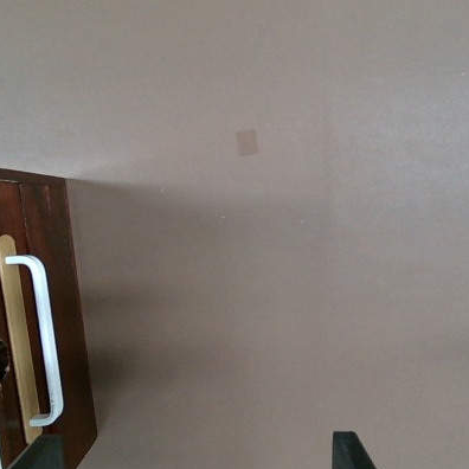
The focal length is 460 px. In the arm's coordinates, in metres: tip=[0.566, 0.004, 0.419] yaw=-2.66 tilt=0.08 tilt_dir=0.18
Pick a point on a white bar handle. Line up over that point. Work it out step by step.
White bar handle: pixel (31, 262)
Spot straight below the gripper: (241, 265)
Error right in the image: about -0.191 m
Error up in the image: about 0.024 m
Image right, in the arm's axes = (cos(yaw), sin(yaw)) = (cos(-2.66), sin(-2.66)) = (-0.886, -0.463)
Image up, in the arm's axes = (-sin(yaw), cos(yaw)) = (0.463, -0.886)
Move = error right * image right + error up * image up = -0.191 * (-0.886, -0.463) + 0.024 * (0.463, -0.886) = (0.180, 0.067) m
Target = tip + move = (0.566, 0.004) + (0.180, 0.067) = (0.746, 0.071) m
Distance to move = sqrt(0.180^2 + 0.067^2) = 0.192 m
Lined up to begin with (within 0.02 m)? 0.192 >= 0.02, so no
